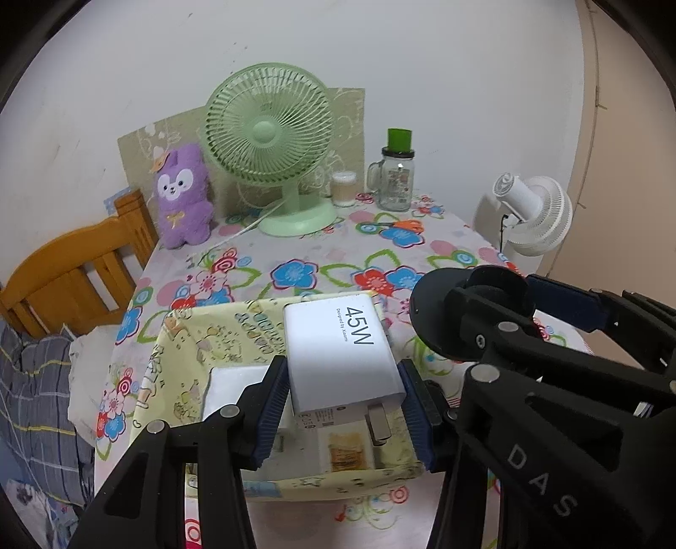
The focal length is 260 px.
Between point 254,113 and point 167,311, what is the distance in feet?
1.08

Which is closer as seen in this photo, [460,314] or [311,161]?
[460,314]

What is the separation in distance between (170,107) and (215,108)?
0.23 metres

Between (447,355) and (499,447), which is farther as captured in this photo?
(447,355)

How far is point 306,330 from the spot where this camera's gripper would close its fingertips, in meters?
0.03

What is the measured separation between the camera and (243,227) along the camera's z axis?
526mm

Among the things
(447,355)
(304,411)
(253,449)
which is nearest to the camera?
(253,449)

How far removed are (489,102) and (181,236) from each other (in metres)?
0.92

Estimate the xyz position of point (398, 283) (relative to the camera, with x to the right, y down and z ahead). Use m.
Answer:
(0.085, -0.018, 0.378)

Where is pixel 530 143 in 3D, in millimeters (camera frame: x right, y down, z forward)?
(705, -562, 646)

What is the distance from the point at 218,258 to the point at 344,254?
0.24 m

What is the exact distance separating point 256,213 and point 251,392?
56.8 centimetres

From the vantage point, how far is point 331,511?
0.543 ft

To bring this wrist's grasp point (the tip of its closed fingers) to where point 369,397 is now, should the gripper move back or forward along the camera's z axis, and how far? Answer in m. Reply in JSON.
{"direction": "back", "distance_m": 0.035}

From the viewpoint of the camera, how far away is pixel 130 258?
1.754 ft

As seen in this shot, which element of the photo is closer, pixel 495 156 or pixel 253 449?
pixel 253 449

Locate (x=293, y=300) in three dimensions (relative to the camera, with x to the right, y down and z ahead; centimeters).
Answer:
(-4.0, 0.4, 21.7)

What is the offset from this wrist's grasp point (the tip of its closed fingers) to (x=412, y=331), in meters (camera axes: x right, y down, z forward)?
(0.089, 0.010, 0.180)

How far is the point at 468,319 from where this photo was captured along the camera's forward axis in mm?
91

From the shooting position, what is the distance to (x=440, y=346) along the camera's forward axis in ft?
0.37

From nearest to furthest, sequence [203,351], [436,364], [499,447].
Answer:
[499,447] < [203,351] < [436,364]

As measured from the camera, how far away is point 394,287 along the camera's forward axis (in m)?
0.37

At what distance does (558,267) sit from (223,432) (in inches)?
58.83

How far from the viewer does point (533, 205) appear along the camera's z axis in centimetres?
60.0

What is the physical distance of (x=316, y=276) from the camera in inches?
15.44

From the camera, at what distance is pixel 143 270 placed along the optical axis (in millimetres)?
566

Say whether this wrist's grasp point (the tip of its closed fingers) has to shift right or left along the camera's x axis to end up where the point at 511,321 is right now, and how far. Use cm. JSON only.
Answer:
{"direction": "right", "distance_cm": 5.8}
